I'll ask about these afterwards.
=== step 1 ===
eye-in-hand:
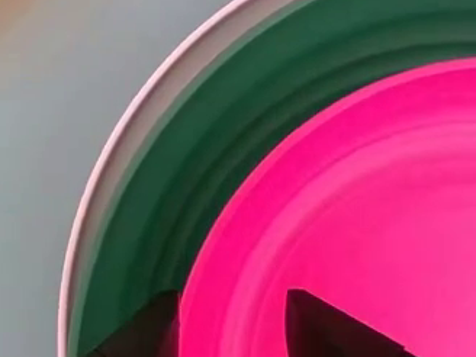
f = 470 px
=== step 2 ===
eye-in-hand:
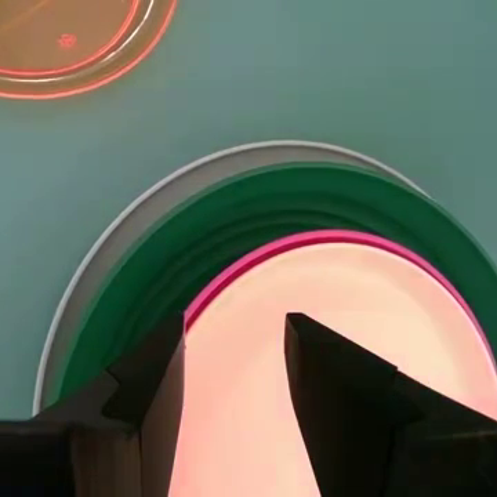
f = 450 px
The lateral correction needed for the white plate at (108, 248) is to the left.
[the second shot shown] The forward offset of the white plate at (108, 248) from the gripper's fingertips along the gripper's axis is 0.094 meters.
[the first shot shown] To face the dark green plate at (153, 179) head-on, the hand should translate 0.020 meters left and 0.022 meters up.
